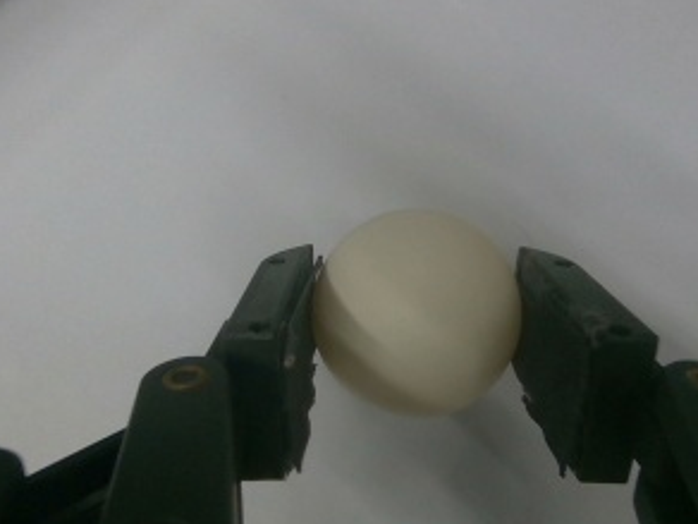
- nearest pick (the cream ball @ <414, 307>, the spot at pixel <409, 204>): cream ball @ <414, 307>
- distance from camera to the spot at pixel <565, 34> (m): 0.17
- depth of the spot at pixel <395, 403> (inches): 4
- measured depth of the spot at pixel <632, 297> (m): 0.15
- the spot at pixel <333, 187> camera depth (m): 0.17
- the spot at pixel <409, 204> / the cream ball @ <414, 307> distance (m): 0.08
